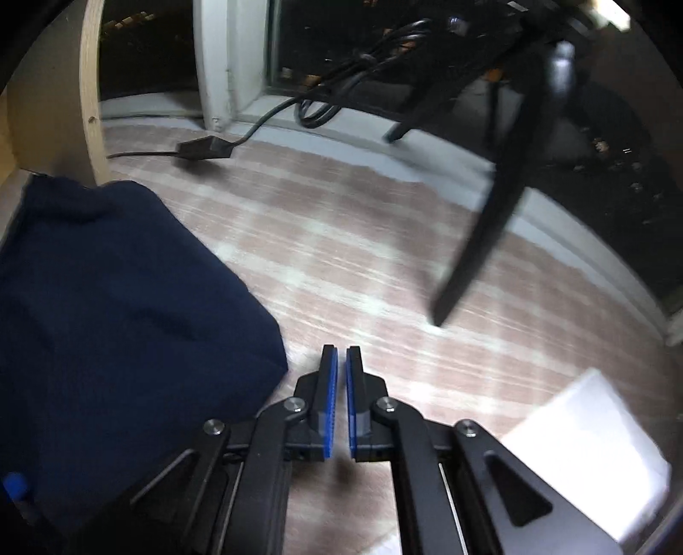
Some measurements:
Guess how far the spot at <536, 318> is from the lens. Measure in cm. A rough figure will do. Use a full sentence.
Along the camera's viewing axis, the spot at <536, 318> is 16 cm out.

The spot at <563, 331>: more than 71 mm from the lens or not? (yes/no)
yes

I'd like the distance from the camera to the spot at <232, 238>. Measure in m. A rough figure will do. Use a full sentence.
The camera is separated from the spot at <232, 238> by 0.17 m.

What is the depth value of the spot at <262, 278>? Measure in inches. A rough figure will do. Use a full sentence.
The z-distance from the camera to the spot at <262, 278> is 6 in.

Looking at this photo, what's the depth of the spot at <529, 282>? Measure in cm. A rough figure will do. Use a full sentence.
The spot at <529, 282> has a depth from the camera of 19 cm.

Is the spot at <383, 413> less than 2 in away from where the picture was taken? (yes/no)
no

